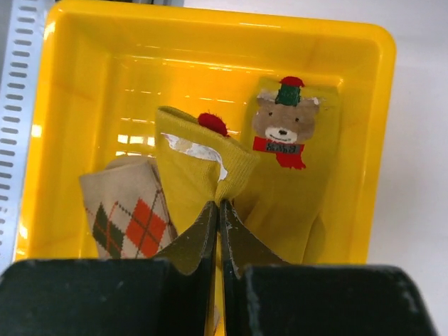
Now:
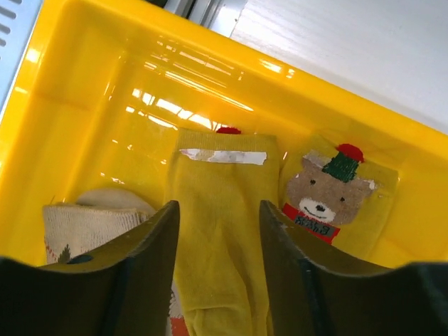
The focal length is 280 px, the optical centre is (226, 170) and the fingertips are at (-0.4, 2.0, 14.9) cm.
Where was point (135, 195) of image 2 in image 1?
[143, 155]
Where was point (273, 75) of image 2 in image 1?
[219, 21]
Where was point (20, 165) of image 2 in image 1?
[53, 140]
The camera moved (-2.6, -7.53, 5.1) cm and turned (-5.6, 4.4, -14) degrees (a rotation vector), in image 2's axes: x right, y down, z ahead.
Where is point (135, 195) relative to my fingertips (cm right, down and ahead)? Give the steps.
Match in image 1: (143, 155)
Lens distortion: small
Without the rotation = (143, 155) rotated by (5.6, -4.4, 14) degrees = (128, 104)
Parallax in y = 104 - 195 = -91 px
Pixels from centre = 104 - 170 = -66 px
Depth = (focal length × move down - pixels from centre × move ahead) / parallax = (280 × (-7.53) - (-66) × 5.1) / (-91) = (-2108.4 - (-336.6)) / (-91) = -1771.8 / (-91) = 19.5 cm
Right of the camera = (x - centre x) × depth / focal length = (135 - 226) × 19.5 / 280 = -6.3 cm
Down from the camera = (y - centre y) × depth / focal length = (195 - 170) × 19.5 / 280 = 1.7 cm
From the fingertips = (right, down, depth) - fingertips = (-6.3, 1.7, 19.5) - (-0.4, 2.0, 14.9) = (-5.9, -0.3, 4.6) cm
Between the fingers? no
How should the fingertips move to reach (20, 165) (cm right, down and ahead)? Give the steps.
Match in image 1: (53, 140)
Lens distortion: small
Without the rotation = (53, 140) rotated by (5.6, -4.4, 14) degrees = (34, 63)
Parallax in y = 63 - 165 = -102 px
Pixels from centre = 63 - 170 = -107 px
Depth = (focal length × move down - pixels from centre × move ahead) / parallax = (280 × (-7.53) - (-107) × 5.1) / (-102) = (-2108.4 - (-545.7)) / (-102) = -1562.7 / (-102) = 15.3 cm
Right of the camera = (x - centre x) × depth / focal length = (20 - 226) × 15.3 / 280 = -11.3 cm
Down from the camera = (y - centre y) × depth / focal length = (165 - 170) × 15.3 / 280 = -0.3 cm
From the fingertips = (right, down, depth) - fingertips = (-11.3, -0.3, 15.3) - (-0.4, 2.0, 14.9) = (-10.9, -2.3, 0.4) cm
Between the fingers? no
